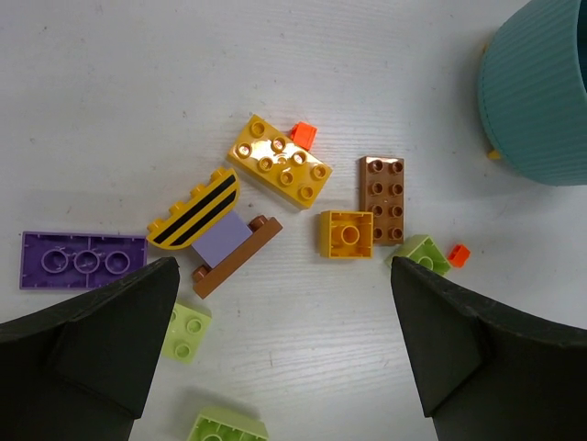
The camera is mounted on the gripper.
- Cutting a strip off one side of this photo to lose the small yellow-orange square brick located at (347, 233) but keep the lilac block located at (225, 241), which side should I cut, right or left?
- right
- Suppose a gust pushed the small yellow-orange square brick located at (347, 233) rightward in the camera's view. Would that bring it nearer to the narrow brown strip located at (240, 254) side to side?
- no
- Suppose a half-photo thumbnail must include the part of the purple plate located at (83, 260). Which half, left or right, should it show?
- left
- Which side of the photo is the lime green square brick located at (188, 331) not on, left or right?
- right
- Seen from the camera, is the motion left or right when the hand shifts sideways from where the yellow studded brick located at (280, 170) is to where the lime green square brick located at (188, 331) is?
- left
